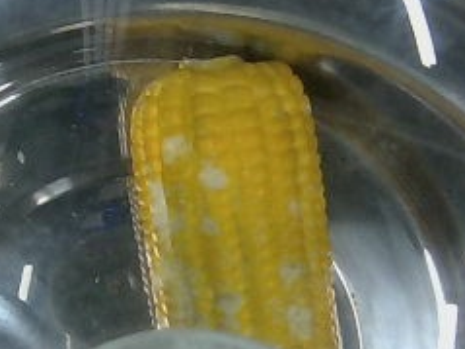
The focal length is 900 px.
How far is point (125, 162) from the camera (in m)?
0.256
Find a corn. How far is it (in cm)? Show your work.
Position in the image: (236, 207)
Edges: (141, 240), (327, 222)
Size in pixels = sqrt((327 - 141)**2 + (240 - 222)**2) = 187 px
Physical size ~ 4.9 cm
Distance from the camera = focal length * physical size / size in pixels = 900 * 4.9 / 187 = 23.6 cm
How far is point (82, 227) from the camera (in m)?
0.288
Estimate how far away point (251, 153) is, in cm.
22.4
